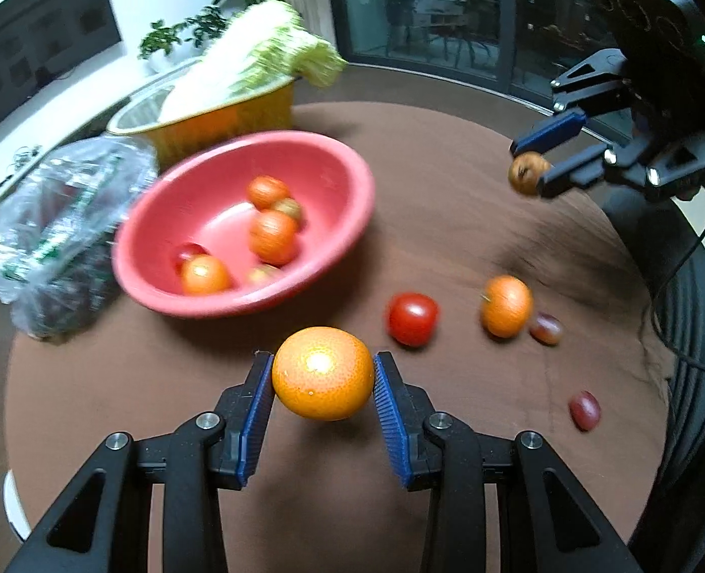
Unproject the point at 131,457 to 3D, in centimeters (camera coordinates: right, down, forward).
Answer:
(-5.5, 4.4, 5.5)

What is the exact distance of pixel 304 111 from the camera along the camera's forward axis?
1.400 feet

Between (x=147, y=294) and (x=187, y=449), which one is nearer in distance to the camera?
(x=187, y=449)

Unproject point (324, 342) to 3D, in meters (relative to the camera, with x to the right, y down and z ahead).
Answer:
(-0.010, 0.020, 0.110)

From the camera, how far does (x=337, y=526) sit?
0.126 metres

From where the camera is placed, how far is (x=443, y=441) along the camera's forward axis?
2.81 inches

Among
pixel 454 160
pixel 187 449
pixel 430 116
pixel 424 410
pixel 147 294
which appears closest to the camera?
pixel 187 449

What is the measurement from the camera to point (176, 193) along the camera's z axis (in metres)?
0.243

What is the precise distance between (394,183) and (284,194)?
0.108m

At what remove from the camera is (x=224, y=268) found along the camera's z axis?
7.96 inches

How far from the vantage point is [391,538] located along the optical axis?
0.396 feet

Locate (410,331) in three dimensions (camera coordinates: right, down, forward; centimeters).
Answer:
(3.2, 2.5, 17.2)

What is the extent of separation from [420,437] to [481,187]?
0.895 feet

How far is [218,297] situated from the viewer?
0.484ft

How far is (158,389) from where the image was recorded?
175mm

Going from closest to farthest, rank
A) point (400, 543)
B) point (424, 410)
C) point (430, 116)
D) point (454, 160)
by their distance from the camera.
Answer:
point (424, 410), point (400, 543), point (454, 160), point (430, 116)

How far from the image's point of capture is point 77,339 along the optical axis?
0.652ft

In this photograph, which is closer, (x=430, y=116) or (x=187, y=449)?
(x=187, y=449)

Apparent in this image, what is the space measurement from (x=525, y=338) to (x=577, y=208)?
0.185 meters

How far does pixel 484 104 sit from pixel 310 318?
194.1 centimetres

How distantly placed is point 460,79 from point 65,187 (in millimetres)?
2386

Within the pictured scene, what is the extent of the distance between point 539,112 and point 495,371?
2103mm
